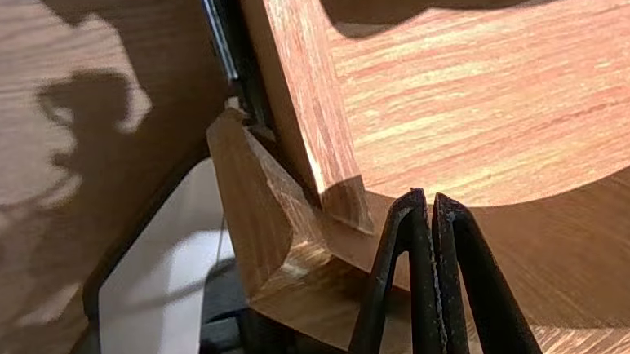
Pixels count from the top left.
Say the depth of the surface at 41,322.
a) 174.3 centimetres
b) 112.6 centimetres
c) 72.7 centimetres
c)
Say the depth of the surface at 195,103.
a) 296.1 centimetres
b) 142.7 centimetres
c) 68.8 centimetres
c)
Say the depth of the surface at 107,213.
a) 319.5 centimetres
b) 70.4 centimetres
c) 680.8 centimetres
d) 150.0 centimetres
b)
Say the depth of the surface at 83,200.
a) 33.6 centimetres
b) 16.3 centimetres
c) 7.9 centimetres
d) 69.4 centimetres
d)
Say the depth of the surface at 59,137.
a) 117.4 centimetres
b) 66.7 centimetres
b)
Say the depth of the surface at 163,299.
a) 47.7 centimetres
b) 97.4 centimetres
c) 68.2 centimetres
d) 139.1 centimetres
a)
